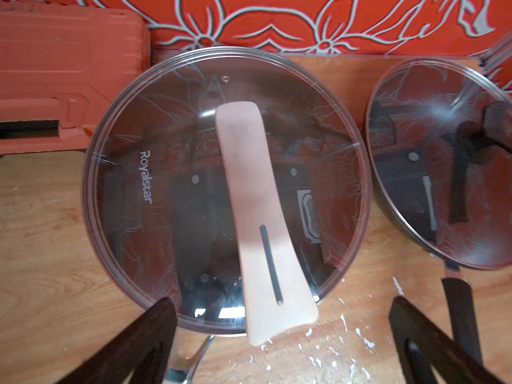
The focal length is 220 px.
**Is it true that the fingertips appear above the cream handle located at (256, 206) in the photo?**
No.

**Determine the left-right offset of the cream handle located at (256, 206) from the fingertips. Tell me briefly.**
Around 2.1 centimeters to the left.

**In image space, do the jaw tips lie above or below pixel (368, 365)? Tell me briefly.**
In the image, the jaw tips are above pixel (368, 365).

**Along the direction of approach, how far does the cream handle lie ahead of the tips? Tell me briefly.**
About 8.8 centimeters, forward only.

